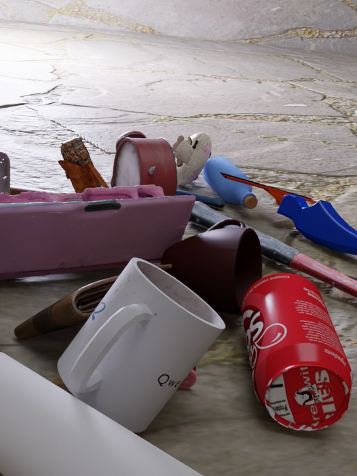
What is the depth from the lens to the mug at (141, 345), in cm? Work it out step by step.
Opposite edges: (183, 283), (90, 406)
Real span across the view ≈ 11.0 cm
Span in pixels = √((183 - 90)² + (406 - 283)²) = 154 px
Focal length ≈ 610 px
Depth = focal length × real span / span in pixels = 610 × 11.0 / 154 = 43.6 cm
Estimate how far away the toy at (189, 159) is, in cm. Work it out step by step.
Opposite edges: (182, 135), (182, 186)
Real span across the view ≈ 7.7 cm
Span in pixels = 186 - 135 = 51 px
Depth = focal length × real span / span in pixels = 610 × 7.7 / 51 = 92.1 cm
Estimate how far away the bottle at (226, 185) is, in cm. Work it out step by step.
Opposite edges: (206, 162), (255, 206)
Real span across the view ≈ 9.7 cm
Span in pixels = √((255 - 206)² + (206 - 162)²) = 66 px
Depth = focal length × real span / span in pixels = 610 × 9.7 / 66 = 89.7 cm
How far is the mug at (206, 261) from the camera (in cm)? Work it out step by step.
Opposite edges: (165, 250), (241, 311)
Real span across the view ≈ 10.1 cm
Span in pixels = √((241 - 165)² + (311 - 250)²) = 97 px
Depth = focal length × real span / span in pixels = 610 × 10.1 / 97 = 63.5 cm
